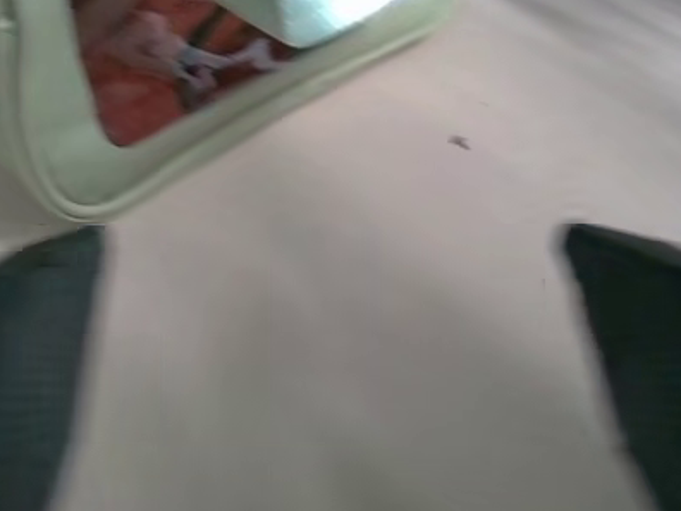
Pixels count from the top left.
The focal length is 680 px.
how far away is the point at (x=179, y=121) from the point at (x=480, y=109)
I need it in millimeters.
134 mm
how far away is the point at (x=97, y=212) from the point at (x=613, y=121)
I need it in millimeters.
220 mm
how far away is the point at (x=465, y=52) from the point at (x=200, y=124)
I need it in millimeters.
154 mm
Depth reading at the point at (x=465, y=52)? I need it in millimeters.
About 328 mm from the camera.
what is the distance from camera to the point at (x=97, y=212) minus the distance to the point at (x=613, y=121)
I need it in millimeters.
Depth difference is -95 mm.
